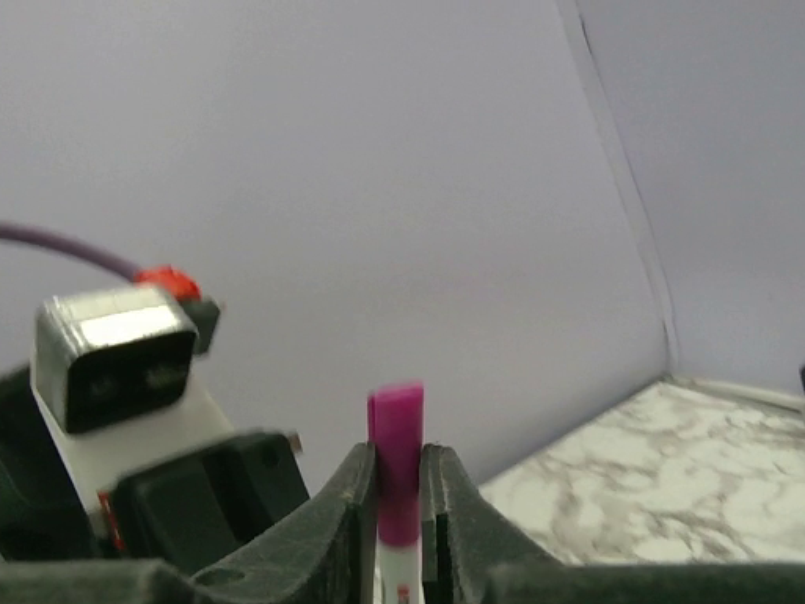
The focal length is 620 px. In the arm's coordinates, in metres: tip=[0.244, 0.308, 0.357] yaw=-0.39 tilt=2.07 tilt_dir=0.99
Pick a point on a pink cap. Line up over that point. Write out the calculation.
Pink cap: pixel (394, 408)
Going straight down, the gripper lands at: (403, 455)
Gap right in the image ≈ 0.002 m
Gap up in the image ≈ -0.003 m
Image right, in the arm's axes = (cos(yaw), sin(yaw)) = (cos(-0.39), sin(-0.39)) = (0.925, -0.380)
Image up, in the arm's axes = (-sin(yaw), cos(yaw)) = (0.380, 0.925)
Move = gap right × image right + gap up × image up = 0.002 × (0.925, -0.380) + (-0.003) × (0.380, 0.925) = (0.001, -0.004) m
Target = tip + move = (0.244, 0.308) + (0.001, -0.004) = (0.245, 0.304) m
Distance to move = √(0.001² + (-0.004)²) = 0.004 m
Already lined up (within 0.02 m)? 0.004 < 0.02, so yes
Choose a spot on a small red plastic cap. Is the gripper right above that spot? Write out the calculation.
Small red plastic cap: pixel (168, 278)
Going straight down, the gripper lands at: (403, 455)
Gap right in the image ≈ -0.071 m
Gap up in the image ≈ 0.084 m
Image right, in the arm's axes = (cos(yaw), sin(yaw)) = (cos(-0.39), sin(-0.39)) = (0.925, -0.380)
Image up, in the arm's axes = (-sin(yaw), cos(yaw)) = (0.380, 0.925)
Move = gap right × image right + gap up × image up = -0.071 × (0.925, -0.380) + 0.084 × (0.380, 0.925) = (-0.034, 0.105) m
Target = tip + move = (0.244, 0.308) + (-0.034, 0.105) = (0.210, 0.413) m
Distance to move = √((-0.034)² + 0.105²) = 0.110 m
Lined up (within 0.02 m)? 0.110 ≥ 0.02, so no
